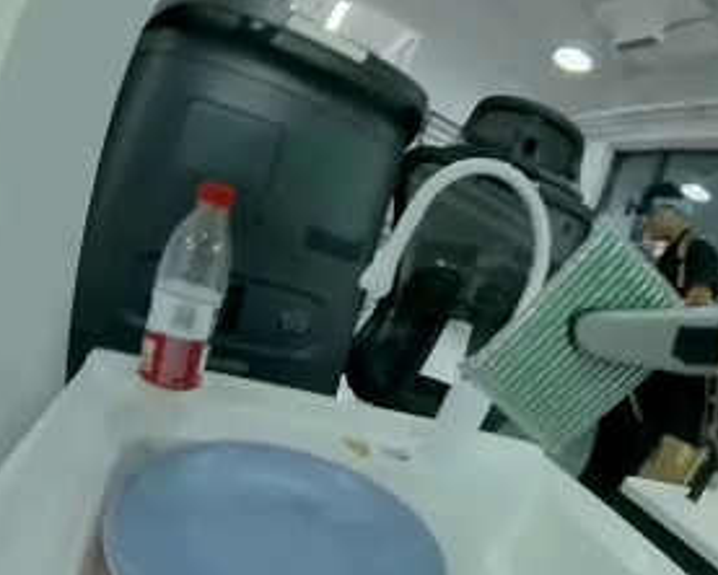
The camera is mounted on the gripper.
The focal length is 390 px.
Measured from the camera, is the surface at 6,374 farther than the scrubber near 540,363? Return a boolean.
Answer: True
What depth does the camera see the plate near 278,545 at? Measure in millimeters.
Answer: ~255 millimeters
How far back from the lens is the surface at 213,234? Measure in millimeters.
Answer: ~350 millimeters
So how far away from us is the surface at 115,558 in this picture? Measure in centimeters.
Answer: ~16.4 centimeters
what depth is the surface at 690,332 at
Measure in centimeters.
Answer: ~16.2 centimeters
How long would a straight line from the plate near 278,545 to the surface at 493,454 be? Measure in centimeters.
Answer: ~40.8 centimeters
